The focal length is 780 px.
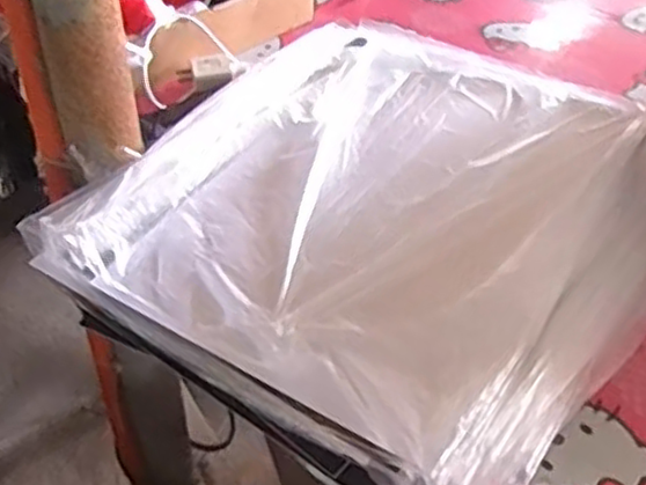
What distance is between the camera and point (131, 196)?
21.30 inches

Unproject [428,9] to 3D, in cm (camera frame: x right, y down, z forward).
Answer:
(12.7, -28.1, 93.7)

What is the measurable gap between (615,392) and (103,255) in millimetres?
343

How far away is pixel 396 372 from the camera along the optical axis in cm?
45.3

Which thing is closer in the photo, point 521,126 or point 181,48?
point 521,126

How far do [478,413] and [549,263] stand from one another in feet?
0.398

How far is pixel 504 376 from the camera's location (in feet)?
1.476

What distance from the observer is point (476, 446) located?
428 mm

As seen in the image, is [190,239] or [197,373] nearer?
[197,373]

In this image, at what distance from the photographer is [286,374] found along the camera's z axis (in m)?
0.453

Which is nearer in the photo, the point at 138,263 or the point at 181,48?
the point at 138,263

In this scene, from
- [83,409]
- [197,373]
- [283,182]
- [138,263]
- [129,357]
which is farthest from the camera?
[83,409]

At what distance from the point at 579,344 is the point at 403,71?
30.5 centimetres

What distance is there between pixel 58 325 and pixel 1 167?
0.461 m

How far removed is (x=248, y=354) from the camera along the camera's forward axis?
1.537ft

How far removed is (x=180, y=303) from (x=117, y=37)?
18.8cm

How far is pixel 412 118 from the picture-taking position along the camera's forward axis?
641 mm

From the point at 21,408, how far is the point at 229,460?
48.2 centimetres

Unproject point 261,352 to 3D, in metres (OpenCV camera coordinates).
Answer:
(-0.037, 0.065, 0.467)

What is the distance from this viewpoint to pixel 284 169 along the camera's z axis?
23.62 inches

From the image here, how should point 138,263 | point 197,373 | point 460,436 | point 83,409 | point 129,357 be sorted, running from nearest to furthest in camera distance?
point 460,436
point 197,373
point 138,263
point 129,357
point 83,409

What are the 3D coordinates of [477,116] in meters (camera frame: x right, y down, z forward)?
(0.125, -0.104, 0.642)

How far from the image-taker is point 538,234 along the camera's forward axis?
20.61 inches
